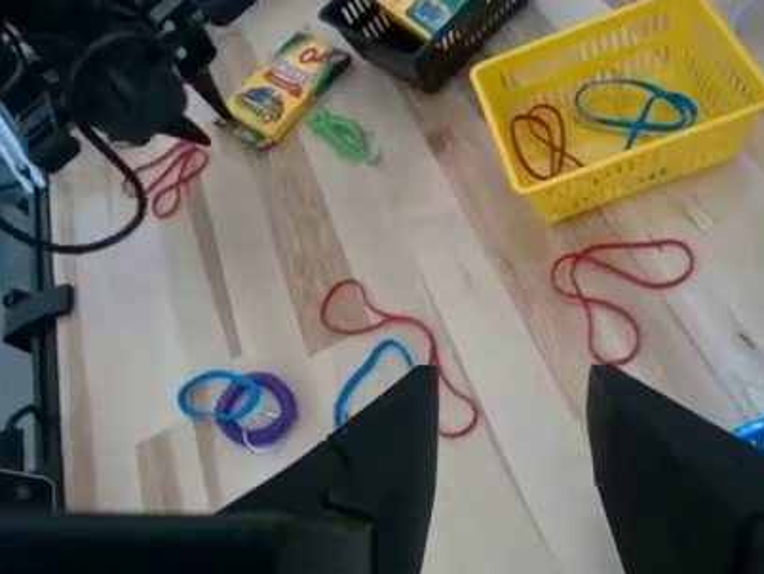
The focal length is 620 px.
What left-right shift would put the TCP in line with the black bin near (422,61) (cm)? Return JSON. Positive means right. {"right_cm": -3.5}
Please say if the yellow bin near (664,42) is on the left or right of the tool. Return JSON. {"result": "right"}
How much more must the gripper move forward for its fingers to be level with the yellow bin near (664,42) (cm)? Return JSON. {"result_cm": 35.1}
